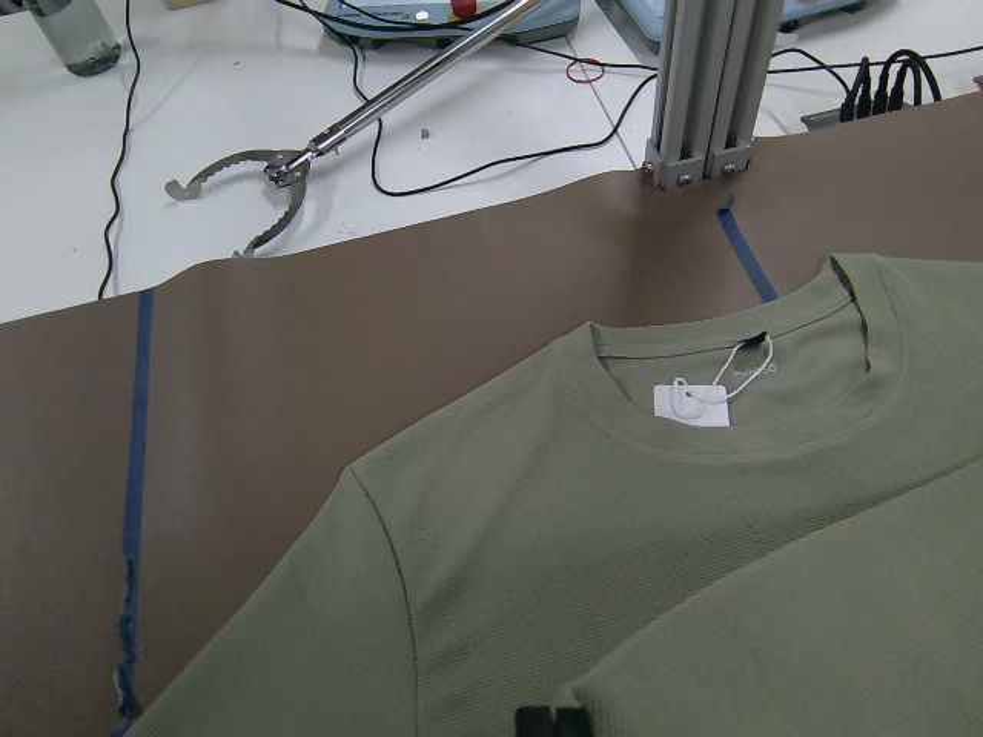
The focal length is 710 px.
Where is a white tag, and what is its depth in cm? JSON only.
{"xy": [711, 413], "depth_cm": 40.2}
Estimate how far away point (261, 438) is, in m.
0.423
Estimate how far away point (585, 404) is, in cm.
41.2
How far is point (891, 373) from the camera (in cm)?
40.3
